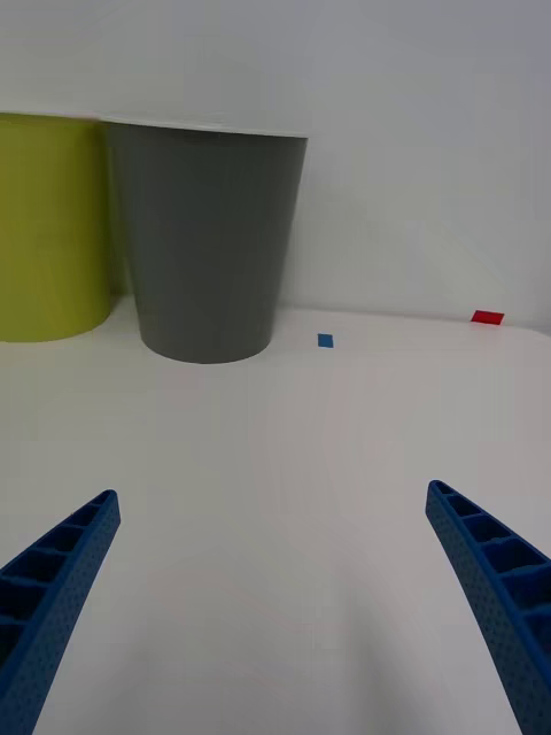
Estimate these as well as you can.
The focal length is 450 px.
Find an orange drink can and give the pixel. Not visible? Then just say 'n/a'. n/a
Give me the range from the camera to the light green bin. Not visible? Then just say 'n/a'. It's about 45.5cm away.
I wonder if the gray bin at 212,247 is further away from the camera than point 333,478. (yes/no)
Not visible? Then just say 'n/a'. yes
